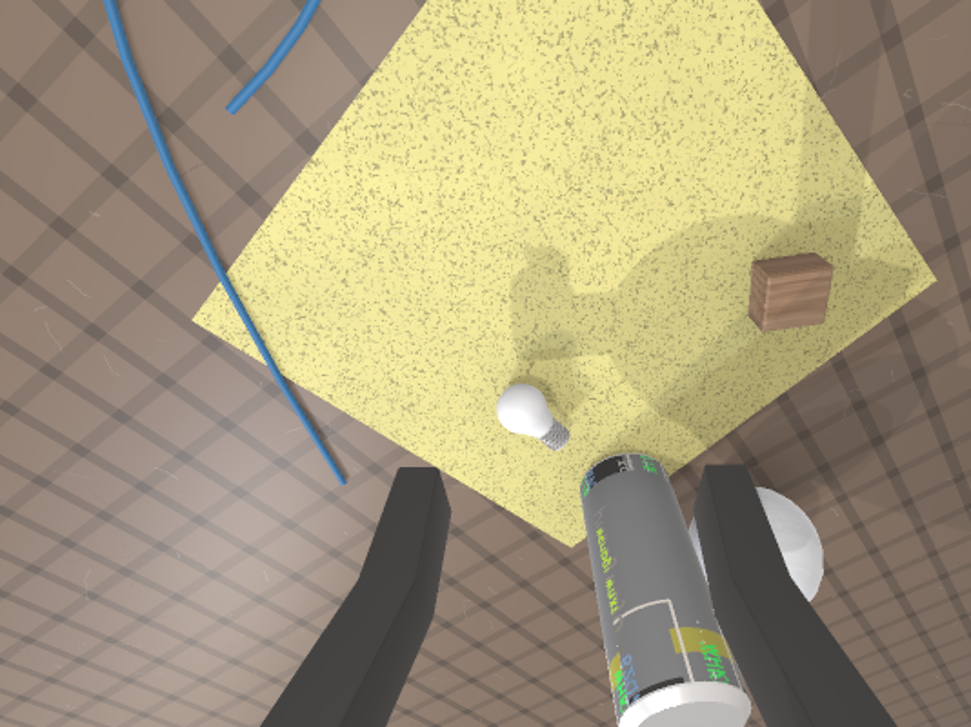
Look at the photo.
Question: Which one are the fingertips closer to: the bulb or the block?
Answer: bulb

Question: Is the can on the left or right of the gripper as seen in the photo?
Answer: right

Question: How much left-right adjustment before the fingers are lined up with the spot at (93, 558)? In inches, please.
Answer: left 11.0

